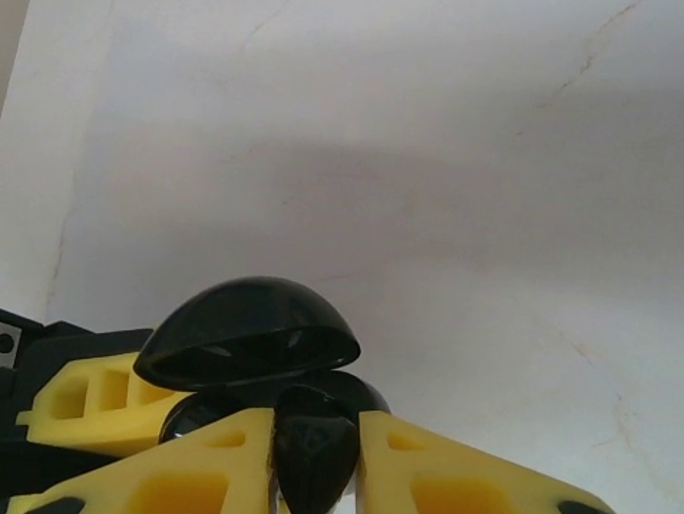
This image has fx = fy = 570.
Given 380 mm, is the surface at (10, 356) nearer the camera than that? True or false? true
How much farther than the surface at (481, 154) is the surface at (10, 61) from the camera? approximately 376 mm
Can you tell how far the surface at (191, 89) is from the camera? approximately 339 mm
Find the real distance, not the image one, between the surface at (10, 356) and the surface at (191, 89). approximately 219 mm
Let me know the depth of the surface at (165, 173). approximately 343 mm
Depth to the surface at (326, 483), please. approximately 83 mm
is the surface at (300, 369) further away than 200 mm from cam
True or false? false
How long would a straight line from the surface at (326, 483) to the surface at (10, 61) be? approximately 672 mm
